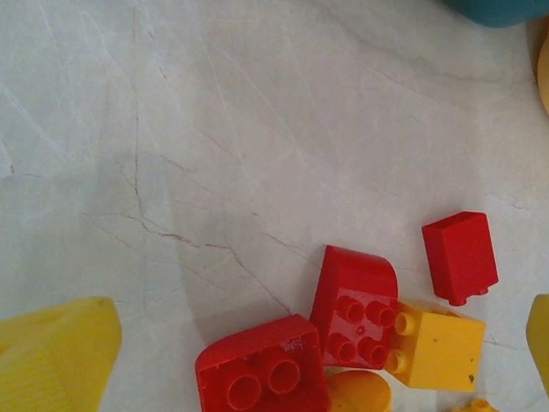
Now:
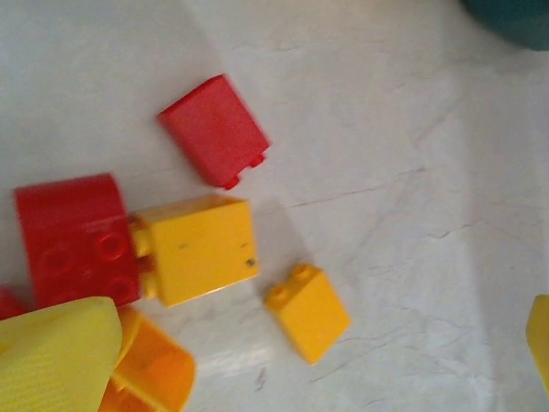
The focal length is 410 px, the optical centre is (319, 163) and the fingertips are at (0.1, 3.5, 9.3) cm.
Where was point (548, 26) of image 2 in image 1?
out of view
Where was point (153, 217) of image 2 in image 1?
[417, 307]
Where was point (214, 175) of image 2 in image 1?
[453, 290]
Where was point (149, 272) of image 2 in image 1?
[400, 350]
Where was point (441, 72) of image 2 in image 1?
out of view
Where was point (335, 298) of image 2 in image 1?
out of view
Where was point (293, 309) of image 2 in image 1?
out of view
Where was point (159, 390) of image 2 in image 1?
out of view
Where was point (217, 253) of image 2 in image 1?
[454, 358]
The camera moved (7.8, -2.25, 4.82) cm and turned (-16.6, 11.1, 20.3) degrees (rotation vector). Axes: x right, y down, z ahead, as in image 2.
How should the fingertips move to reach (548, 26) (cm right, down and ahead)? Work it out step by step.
In image 1: out of view, so can't triangulate
Estimated depth ≈ 26.8 cm
Right of the camera ≈ 15.2 cm
Down from the camera ≈ -9.1 cm
From the fingertips = (right, down, depth) - fingertips = (15.2, -9.1, 26.8) - (0.1, 3.5, 9.3) = (15.1, -12.6, 17.5) cm
Between the fingers? no
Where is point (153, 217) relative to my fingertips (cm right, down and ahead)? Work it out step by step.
In image 1: (417, 307)
Lens distortion: small
Corrected for the turn = (417, 307) rotated by (16.6, -11.1, -20.3) degrees = (354, 157)
Disparity in x = 354 - 153 = 201 px
Pixels from centre = 354 - 319 = 35 px
Depth = (focal length * move right - pixels from centre * move ahead) / disparity = (410 * 7.8 - 35 * 4.82) / 201 = (3198 - 168.7) / 201 = 3029.3 / 201 = 15.1 cm
Right of the camera = (x - centre x) * depth / focal length = (153 - 319) * 15.1 / 410 = -6.1 cm
Down from the camera = (y - centre y) * depth / focal length = (217 - 163) * 15.1 / 410 = 2.0 cm
From the fingertips = (right, down, depth) - fingertips = (-6.1, 2.0, 15.1) - (0.1, 3.5, 9.3) = (-6.2, -1.5, 5.8) cm
Between the fingers? no
